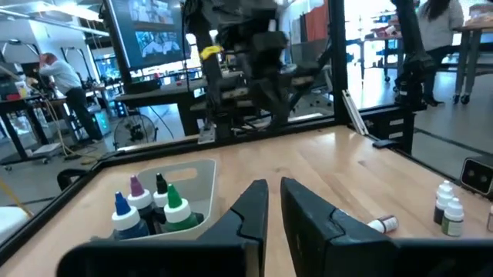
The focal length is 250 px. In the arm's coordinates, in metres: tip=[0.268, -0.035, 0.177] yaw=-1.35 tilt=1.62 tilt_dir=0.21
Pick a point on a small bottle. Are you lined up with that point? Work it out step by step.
Small bottle: at (452, 222)
Spot straight below the gripper: below the picture
Gap right in the picture ≈ 0.212 m
Gap up in the picture ≈ 0.155 m
Picture right, in the arm's axes = (cos(yaw), sin(yaw)) = (cos(-1.35), sin(-1.35)) = (0.219, -0.976)
Picture up, in the arm's axes = (-sin(yaw), cos(yaw)) = (0.976, 0.219)
Move = gap right · picture right + gap up · picture up = 0.212 · (0.219, -0.976) + 0.155 · (0.976, 0.219) = (0.198, -0.173) m
Goal = tip + move = (0.268, -0.035) + (0.198, -0.173) = (0.466, -0.208) m
Length of the move = √(0.198² + (-0.173)²) = 0.263 m
Lined up (within 0.02 m)? 0.263 ≥ 0.02, so no
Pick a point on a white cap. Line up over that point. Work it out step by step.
White cap: at (127, 220)
Spot straight below the gripper: below the picture
Gap right in the picture ≈ -0.157 m
Gap up in the picture ≈ 0.134 m
Picture right, in the arm's axes = (cos(yaw), sin(yaw)) = (cos(-1.35), sin(-1.35)) = (0.219, -0.976)
Picture up, in the arm's axes = (-sin(yaw), cos(yaw)) = (0.976, 0.219)
Move = gap right · picture right + gap up · picture up = -0.157 · (0.219, -0.976) + 0.134 · (0.976, 0.219) = (0.096, 0.183) m
Goal = tip + move = (0.268, -0.035) + (0.096, 0.183) = (0.364, 0.148) m
Length of the move = √(0.096² + 0.183²) = 0.207 m
Lined up to begin with (within 0.02 m)? 0.207 ≥ 0.02, so no
